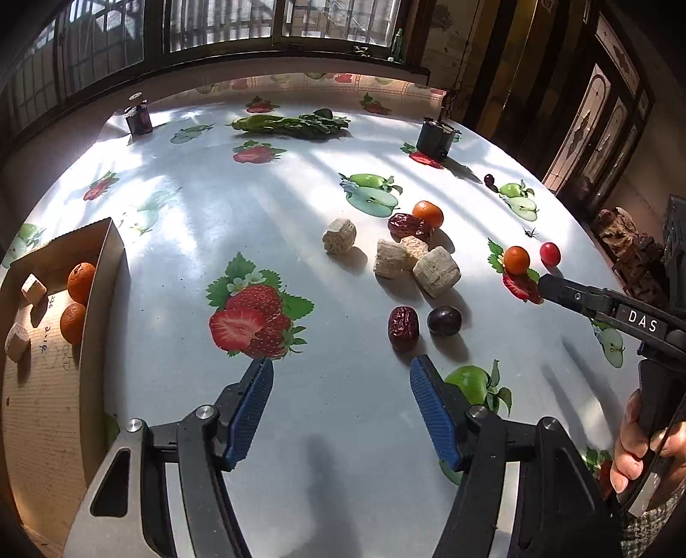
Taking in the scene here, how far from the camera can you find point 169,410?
0.412 ft

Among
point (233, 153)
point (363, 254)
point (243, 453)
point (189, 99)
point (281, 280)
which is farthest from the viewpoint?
point (189, 99)

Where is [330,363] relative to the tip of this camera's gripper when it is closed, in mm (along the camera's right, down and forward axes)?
(-7, 12, 33)

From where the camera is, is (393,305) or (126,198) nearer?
(393,305)

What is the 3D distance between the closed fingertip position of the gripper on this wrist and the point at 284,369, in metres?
0.047

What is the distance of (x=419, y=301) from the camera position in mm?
203

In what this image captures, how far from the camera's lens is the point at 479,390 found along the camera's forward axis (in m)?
0.162

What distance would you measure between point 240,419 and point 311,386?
0.083 metres

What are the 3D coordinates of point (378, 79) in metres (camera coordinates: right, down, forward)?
(0.088, -0.504, 0.482)

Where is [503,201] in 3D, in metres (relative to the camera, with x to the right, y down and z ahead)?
(0.252, -0.137, 0.341)

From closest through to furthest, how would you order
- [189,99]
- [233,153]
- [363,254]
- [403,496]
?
[403,496]
[363,254]
[233,153]
[189,99]

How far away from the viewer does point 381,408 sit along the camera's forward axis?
15.0 centimetres

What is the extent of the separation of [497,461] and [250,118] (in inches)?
18.58

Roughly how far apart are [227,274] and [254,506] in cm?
16.4

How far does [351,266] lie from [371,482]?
159 millimetres

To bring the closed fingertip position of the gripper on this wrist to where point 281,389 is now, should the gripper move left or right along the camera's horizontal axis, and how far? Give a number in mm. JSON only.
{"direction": "left", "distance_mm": 36}

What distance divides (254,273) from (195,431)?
0.148 meters

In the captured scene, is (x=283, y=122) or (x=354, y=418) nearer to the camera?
(x=354, y=418)

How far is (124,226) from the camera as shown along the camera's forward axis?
0.210m

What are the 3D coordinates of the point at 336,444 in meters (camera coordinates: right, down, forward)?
(-0.003, 0.089, 0.133)

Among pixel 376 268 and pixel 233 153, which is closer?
pixel 376 268

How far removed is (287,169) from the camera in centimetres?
29.4

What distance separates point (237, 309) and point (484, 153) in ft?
1.713

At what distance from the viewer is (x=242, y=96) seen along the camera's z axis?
45.7 centimetres

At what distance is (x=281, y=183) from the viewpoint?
27.3cm

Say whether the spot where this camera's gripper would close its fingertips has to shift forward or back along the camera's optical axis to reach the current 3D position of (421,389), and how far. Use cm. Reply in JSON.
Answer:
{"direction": "back", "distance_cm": 3.1}

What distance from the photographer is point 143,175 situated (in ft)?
0.886
